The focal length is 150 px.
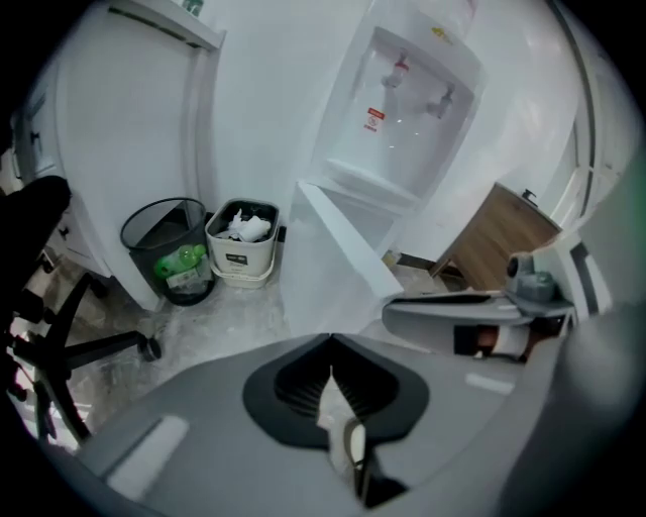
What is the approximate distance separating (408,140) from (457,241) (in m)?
0.849

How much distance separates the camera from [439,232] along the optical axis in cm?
74.7

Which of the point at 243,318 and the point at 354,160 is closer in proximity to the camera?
the point at 354,160

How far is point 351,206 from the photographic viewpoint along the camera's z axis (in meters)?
0.338

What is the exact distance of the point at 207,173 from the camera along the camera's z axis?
0.454 metres

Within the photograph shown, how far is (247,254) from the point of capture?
38.6cm

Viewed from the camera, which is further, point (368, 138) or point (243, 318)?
point (243, 318)

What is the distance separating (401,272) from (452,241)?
40.7 centimetres

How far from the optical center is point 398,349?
0.071 metres

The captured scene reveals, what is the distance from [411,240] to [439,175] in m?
0.554

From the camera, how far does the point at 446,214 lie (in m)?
0.665

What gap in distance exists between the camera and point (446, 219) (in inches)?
27.05

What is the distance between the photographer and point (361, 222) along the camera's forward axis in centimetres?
37.9

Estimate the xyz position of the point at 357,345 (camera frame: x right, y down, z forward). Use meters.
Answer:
(0.019, 0.051, 0.080)

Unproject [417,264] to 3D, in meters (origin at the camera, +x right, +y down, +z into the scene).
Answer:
(0.607, 0.039, 0.912)

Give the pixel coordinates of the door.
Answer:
(334, 251)

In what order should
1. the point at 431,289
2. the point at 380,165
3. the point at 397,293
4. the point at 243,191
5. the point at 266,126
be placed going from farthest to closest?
the point at 431,289, the point at 243,191, the point at 266,126, the point at 380,165, the point at 397,293

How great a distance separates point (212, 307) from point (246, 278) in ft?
0.510
